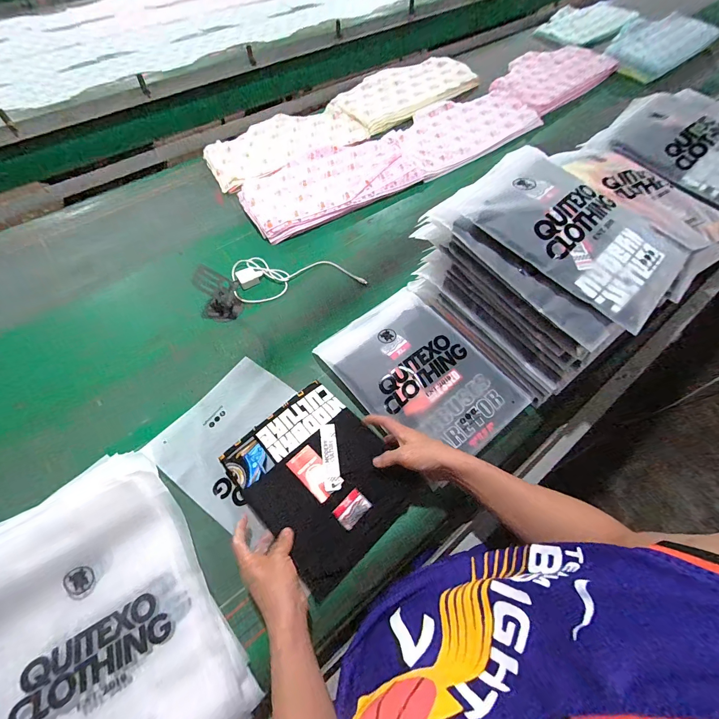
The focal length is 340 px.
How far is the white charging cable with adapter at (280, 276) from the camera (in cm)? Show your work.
Edges: (238, 299), (363, 278)
Real size ~ 29.9 cm
Size in the image = sqrt((363 - 238)**2 + (299 - 278)**2) = 127 px
Distance from the camera = focal length * real size / size in the image = 340 * 29.9 / 127 = 80.0 cm
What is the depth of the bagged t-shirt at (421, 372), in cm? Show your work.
Edges: (354, 320), (489, 442)
Real size ~ 34.7 cm
Size in the image = sqrt((489 - 354)**2 + (442 - 320)**2) = 182 px
Distance from the camera = focal length * real size / size in the image = 340 * 34.7 / 182 = 64.8 cm
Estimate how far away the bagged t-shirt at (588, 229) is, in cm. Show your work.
Edges: (481, 178), (664, 298)
Real size ~ 33.6 cm
Size in the image = sqrt((664 - 481)**2 + (298 - 178)**2) = 219 px
Distance from the camera = focal length * real size / size in the image = 340 * 33.6 / 219 = 52.2 cm
